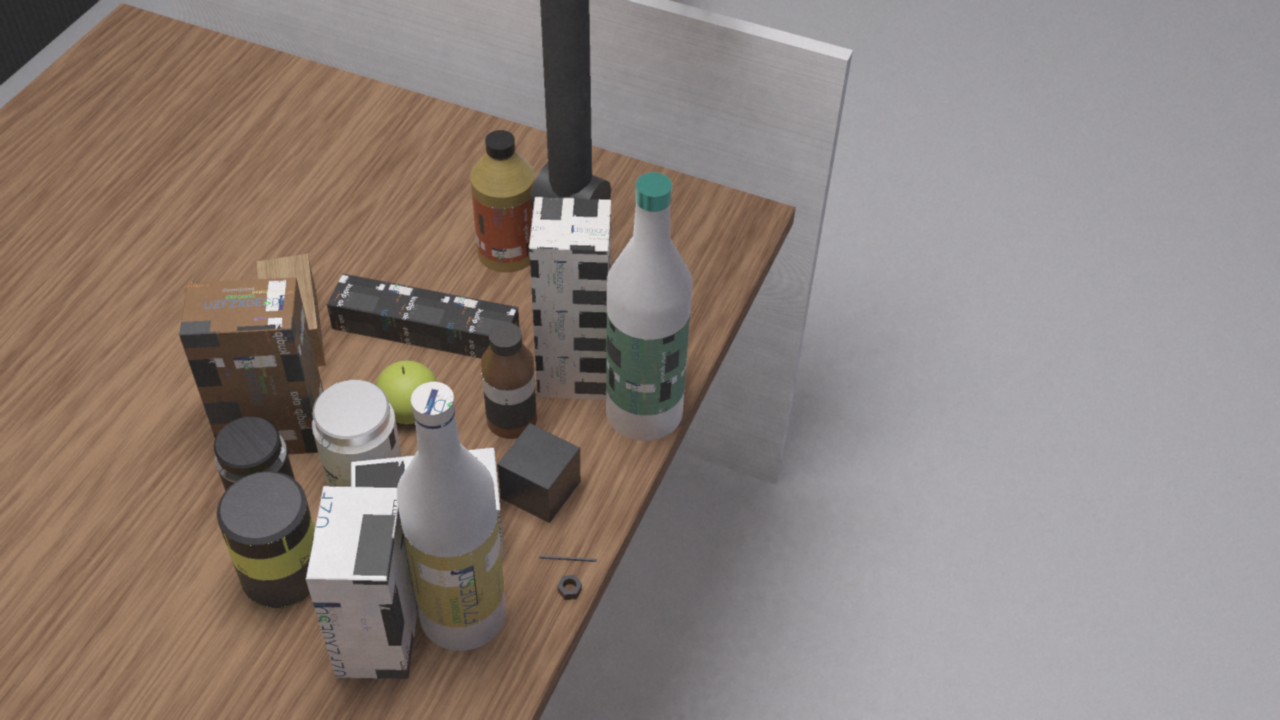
| camera proximity the bottle at [648, 321] vs pixel [1149, 610] | the bottle at [648, 321] |
| estimated 3D distance, the jar at [353, 428] to the box at [570, 296] | 0.7 ft |
| sensor-to-jar at [353, 428] distance | 4.0 ft |
| range to the box at [570, 296] | 4.1 ft |
